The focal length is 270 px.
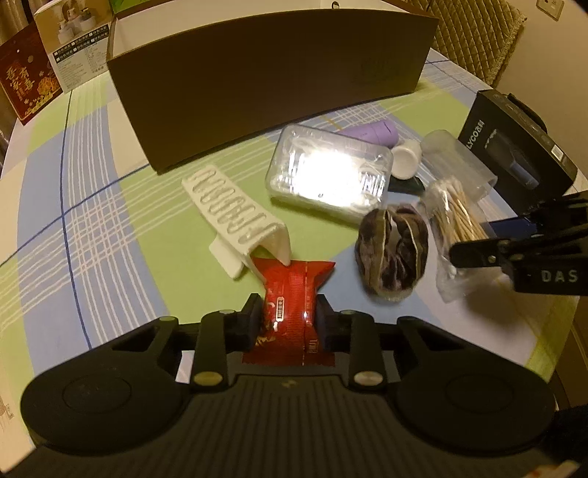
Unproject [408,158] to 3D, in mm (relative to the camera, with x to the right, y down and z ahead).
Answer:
(95, -60, 197)

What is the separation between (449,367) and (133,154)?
29.4 cm

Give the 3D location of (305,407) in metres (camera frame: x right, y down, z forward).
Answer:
(0.004, 0.038, 0.051)

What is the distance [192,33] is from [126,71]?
50 mm

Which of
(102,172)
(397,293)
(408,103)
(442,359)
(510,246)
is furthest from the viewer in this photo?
(408,103)

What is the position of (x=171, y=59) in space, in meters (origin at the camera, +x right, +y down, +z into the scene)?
(-0.079, -0.118, 0.145)

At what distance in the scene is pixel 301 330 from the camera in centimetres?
13.1

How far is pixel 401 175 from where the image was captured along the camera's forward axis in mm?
204

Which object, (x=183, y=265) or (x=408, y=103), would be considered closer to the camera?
(x=183, y=265)

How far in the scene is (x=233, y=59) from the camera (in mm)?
169

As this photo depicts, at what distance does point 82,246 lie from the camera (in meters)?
0.19

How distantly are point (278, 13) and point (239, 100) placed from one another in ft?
0.26

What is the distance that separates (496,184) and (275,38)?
0.25m

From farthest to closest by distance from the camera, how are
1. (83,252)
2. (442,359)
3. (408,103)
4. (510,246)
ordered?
(408,103) → (83,252) → (510,246) → (442,359)

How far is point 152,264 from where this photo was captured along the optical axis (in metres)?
0.18

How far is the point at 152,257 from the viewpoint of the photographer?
7.36 inches

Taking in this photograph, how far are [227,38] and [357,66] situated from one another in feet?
0.46

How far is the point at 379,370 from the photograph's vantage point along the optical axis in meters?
0.06

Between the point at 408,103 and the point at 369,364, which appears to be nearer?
the point at 369,364

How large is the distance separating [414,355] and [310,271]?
3.56 inches

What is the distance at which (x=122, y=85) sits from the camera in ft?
0.46

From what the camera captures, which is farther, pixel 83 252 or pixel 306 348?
pixel 83 252

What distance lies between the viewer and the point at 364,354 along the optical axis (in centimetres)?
7.2
